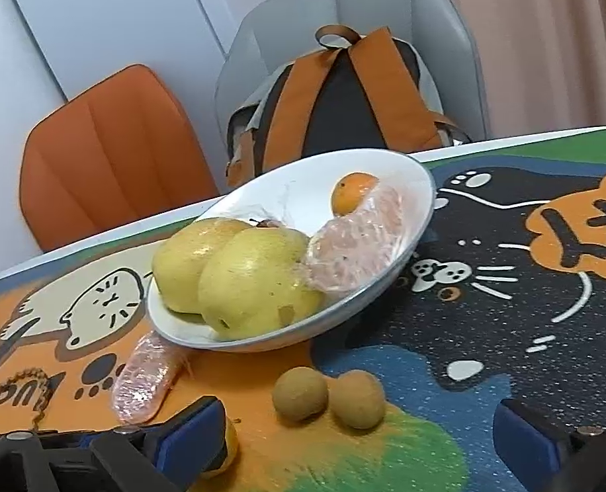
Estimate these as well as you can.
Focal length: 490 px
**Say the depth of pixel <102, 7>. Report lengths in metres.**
approx. 1.034 metres

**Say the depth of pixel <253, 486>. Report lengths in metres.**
approx. 0.221 metres

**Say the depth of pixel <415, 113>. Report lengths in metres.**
approx. 0.632 metres

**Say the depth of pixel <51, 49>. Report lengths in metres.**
approx. 1.122 metres

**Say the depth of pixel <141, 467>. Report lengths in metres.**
approx. 0.076 metres

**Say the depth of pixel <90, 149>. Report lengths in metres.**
approx. 1.118 metres

